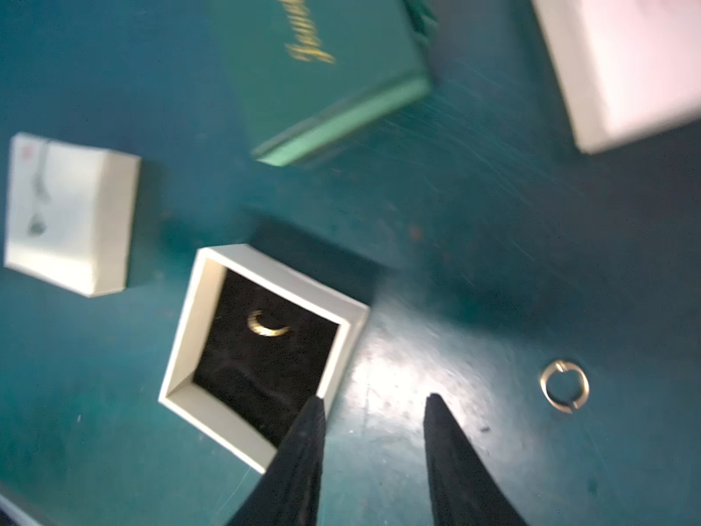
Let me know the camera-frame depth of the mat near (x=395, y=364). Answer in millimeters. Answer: approx. 159 mm
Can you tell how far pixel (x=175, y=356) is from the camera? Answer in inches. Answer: approx. 6.7 in
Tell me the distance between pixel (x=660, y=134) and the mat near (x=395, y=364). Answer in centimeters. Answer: approx. 15.4 cm
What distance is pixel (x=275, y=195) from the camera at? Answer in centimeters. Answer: approx. 17.6 cm
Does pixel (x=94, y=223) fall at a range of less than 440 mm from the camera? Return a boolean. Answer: true
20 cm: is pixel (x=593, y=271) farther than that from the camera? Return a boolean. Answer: false
